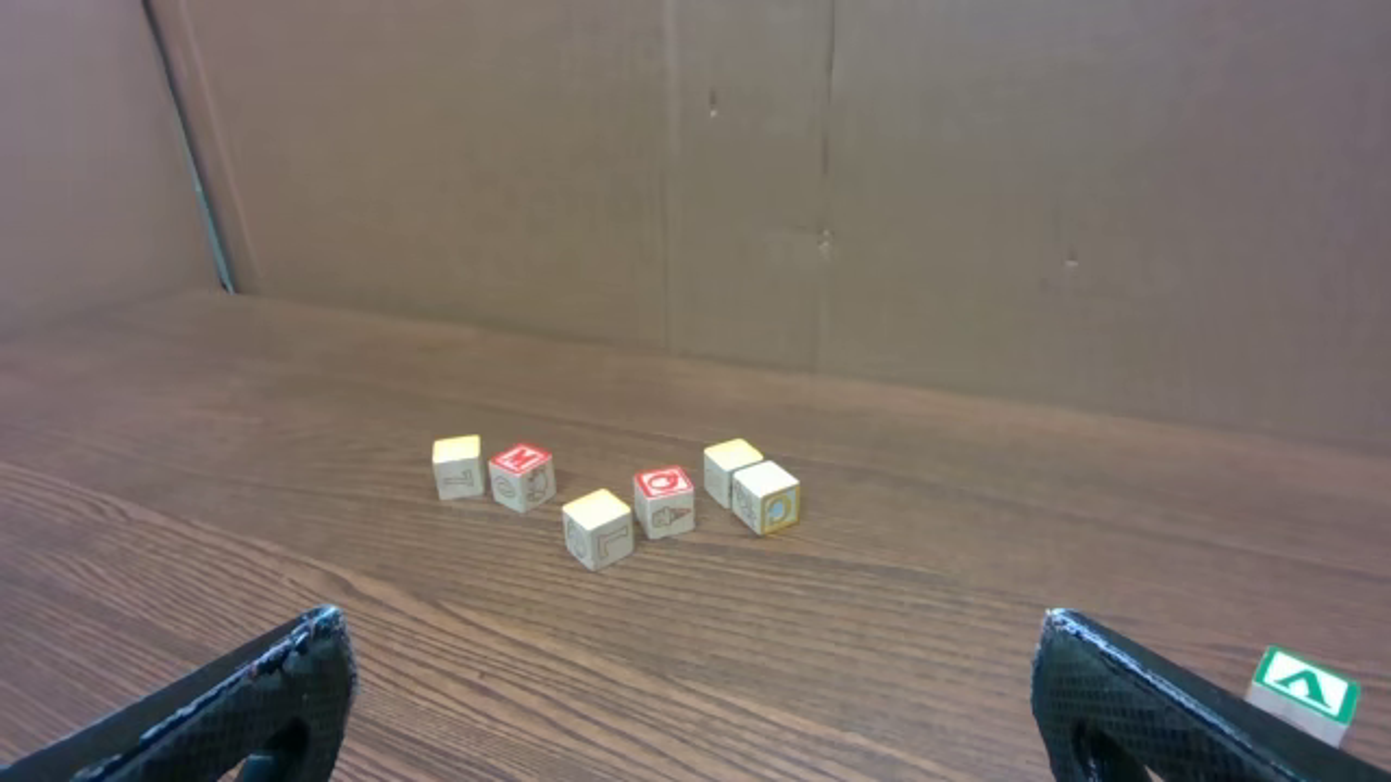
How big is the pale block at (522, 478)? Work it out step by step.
Real size: about 4.5 cm
Edge pixels: (519, 444), (525, 511)
Apparent size = sqrt((525 - 519)^2 + (511 - 444)^2) = 67 px
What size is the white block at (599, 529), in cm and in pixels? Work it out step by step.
Real size: about 4.1 cm
Edge pixels: (585, 495), (612, 562)
Apparent size = sqrt((612 - 585)^2 + (562 - 495)^2) = 72 px
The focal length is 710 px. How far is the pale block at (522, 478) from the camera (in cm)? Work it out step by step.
Distance from the camera = focal length * real size / apparent size = 710 * 4.5 / 67 = 47.7 cm
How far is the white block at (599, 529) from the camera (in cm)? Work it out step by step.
Distance from the camera = focal length * real size / apparent size = 710 * 4.1 / 72 = 40.4 cm
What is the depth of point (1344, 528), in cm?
41.7
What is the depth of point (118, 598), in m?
0.391
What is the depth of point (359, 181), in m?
0.813
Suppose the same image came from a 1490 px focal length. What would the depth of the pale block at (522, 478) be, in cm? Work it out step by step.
Distance from the camera = focal length * real size / apparent size = 1490 * 4.5 / 67 = 100.1 cm
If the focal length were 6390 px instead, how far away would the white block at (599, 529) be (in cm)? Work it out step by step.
Distance from the camera = focal length * real size / apparent size = 6390 * 4.1 / 72 = 363.9 cm
